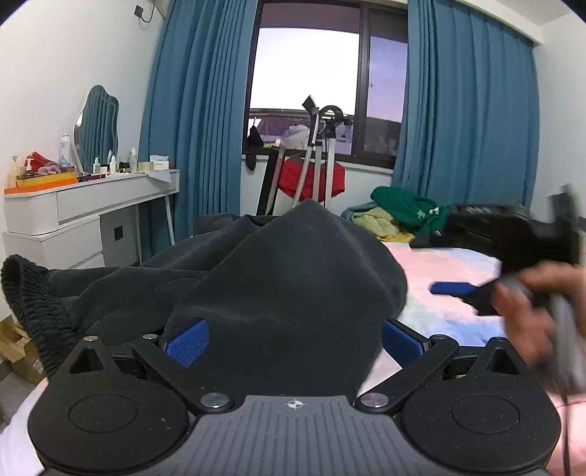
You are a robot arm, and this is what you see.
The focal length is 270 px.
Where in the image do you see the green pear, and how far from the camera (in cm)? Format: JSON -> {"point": null, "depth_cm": null}
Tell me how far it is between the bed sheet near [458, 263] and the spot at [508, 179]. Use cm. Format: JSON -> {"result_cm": 165}
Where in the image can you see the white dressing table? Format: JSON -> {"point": [91, 208]}
